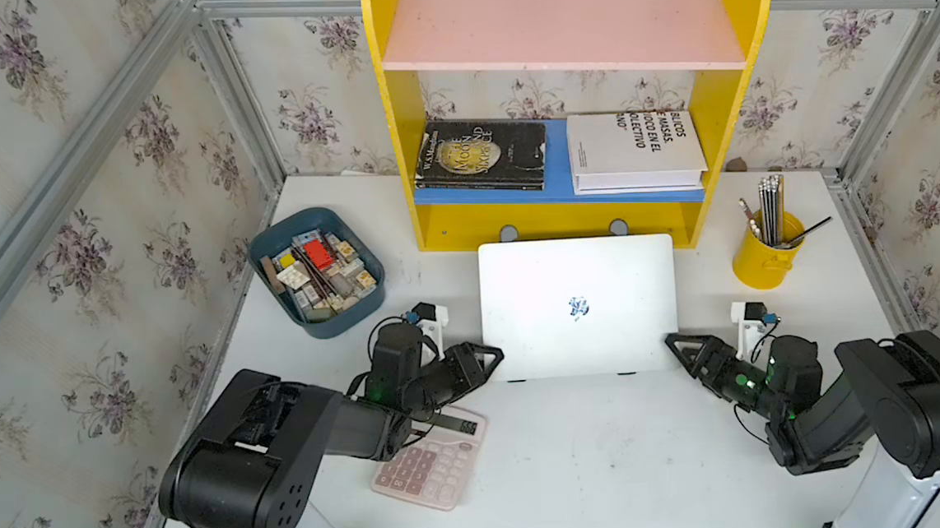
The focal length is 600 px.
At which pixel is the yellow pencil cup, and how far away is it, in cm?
(760, 265), 100.1 cm
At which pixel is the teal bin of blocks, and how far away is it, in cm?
(317, 266), 104.3 cm
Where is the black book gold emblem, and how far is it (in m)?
(453, 155), 1.042 m
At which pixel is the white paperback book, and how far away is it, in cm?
(606, 153), 101.1 cm
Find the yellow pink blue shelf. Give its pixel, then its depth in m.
(418, 30), 0.855 m
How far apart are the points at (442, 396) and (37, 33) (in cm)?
64.2
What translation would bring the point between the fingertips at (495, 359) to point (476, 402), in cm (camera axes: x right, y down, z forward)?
-2.9, 6.6, 0.1
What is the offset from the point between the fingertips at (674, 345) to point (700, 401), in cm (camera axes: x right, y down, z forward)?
3.6, 8.3, -1.5
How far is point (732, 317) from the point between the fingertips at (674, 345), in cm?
10.2
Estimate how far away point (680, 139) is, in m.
1.033
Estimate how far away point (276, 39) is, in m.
1.050
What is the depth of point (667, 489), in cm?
85.5
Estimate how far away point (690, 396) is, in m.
0.927
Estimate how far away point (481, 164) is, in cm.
102.6
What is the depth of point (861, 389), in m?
0.557
